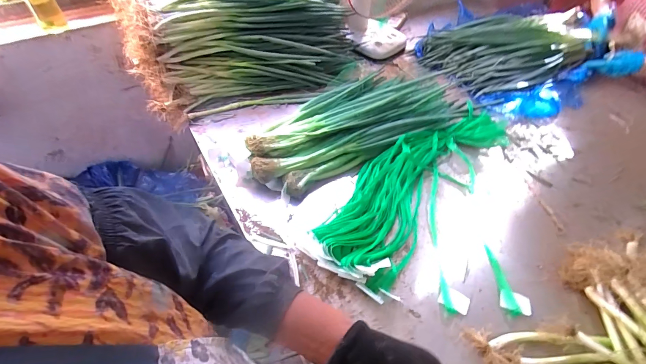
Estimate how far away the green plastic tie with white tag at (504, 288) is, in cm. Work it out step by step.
Endpoints: (483, 247), (531, 310)
Real size: about 17.6 cm
Size in pixels = sqrt((531 - 483)^2 + (310 - 247)^2) = 79 px
Focal length: about 320 px
Distance from the camera = focal length * real size / size in pixels = 320 * 17.6 / 79 = 71.3 cm
